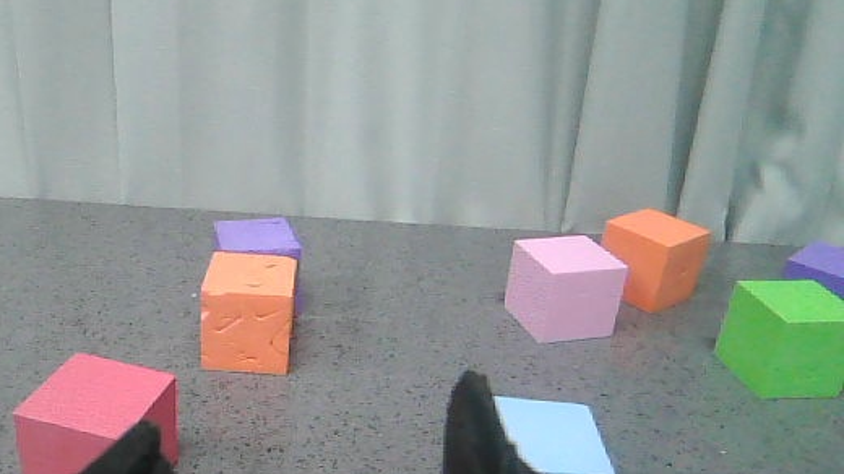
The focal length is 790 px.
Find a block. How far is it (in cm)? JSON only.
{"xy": [91, 398], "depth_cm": 40.9}
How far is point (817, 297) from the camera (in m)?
0.555
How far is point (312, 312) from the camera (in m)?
0.630
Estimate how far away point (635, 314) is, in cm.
65.3
